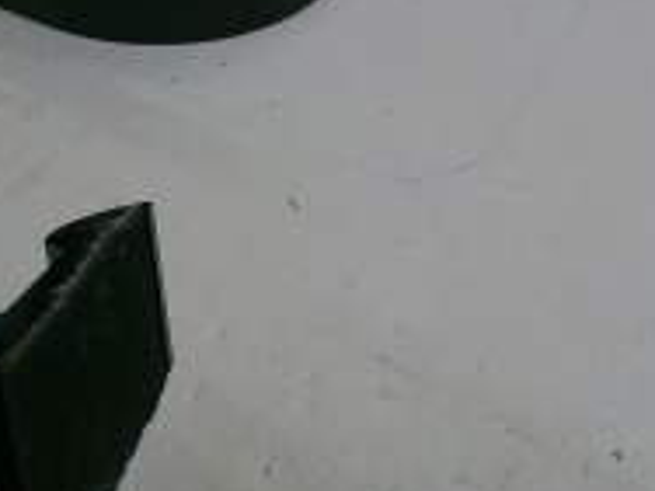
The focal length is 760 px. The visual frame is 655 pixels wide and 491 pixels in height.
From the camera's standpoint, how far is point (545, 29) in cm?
31.3

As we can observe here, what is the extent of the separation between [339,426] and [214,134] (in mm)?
118

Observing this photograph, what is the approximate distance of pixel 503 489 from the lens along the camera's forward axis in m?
0.17

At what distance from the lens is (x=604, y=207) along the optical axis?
24.3cm

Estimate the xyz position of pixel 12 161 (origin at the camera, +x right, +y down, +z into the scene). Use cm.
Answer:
(-9.8, -2.6, 24.6)

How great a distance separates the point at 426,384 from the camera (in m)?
0.19

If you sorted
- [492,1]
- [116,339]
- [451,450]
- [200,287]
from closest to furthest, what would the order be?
[116,339] < [451,450] < [200,287] < [492,1]

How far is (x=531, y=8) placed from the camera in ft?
1.06

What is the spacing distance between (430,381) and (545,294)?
0.155ft

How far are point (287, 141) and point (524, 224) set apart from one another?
83mm

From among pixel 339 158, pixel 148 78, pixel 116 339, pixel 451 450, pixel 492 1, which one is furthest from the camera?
pixel 492 1

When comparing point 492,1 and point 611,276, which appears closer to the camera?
point 611,276

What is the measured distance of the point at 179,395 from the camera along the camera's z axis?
0.19 metres

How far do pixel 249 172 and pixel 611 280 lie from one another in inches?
4.63

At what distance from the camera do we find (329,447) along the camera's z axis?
181 mm

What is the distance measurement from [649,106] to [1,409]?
0.877ft

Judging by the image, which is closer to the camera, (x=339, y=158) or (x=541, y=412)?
(x=541, y=412)

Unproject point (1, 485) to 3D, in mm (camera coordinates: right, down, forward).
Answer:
(-31, 23, 74)

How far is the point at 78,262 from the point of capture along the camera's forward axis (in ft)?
0.29

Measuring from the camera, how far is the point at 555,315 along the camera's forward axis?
0.693 ft

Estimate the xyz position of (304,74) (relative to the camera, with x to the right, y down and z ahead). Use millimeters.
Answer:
(-8, -63, 284)

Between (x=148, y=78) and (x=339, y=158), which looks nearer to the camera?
(x=339, y=158)

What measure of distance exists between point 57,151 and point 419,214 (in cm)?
11.8
